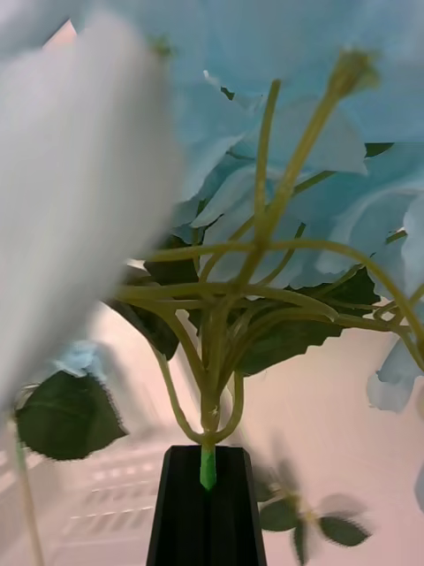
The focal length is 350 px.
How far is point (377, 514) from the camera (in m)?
0.33
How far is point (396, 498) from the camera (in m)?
0.32
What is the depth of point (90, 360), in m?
0.37
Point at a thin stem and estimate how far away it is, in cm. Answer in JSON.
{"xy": [180, 416], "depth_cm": 37.6}
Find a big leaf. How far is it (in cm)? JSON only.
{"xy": [64, 416], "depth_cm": 33.2}
